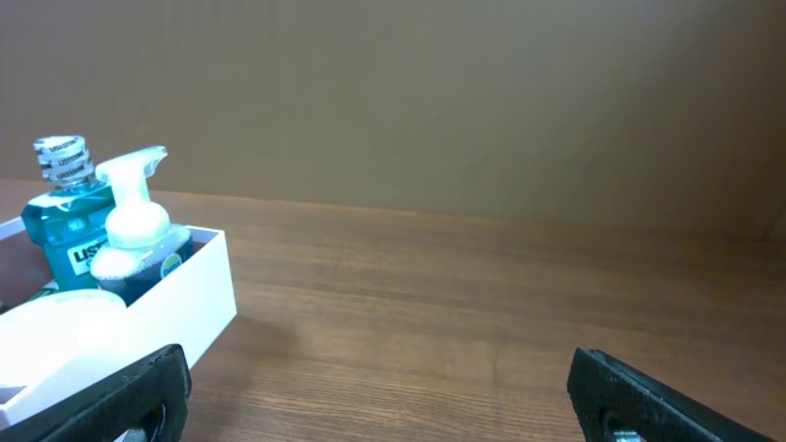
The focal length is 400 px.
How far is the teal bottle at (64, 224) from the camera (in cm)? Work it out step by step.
Actual size ≈ 11.1 cm
Endpoints: (55, 278), (81, 138)
Apparent size = √((81 - 55)² + (278 - 138)²) = 142 px
Distance from the camera = focal length × actual size / apparent size = 400 × 11.1 / 142 = 31.3 cm
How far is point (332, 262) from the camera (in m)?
0.488
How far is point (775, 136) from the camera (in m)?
0.540
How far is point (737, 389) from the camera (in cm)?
33.5
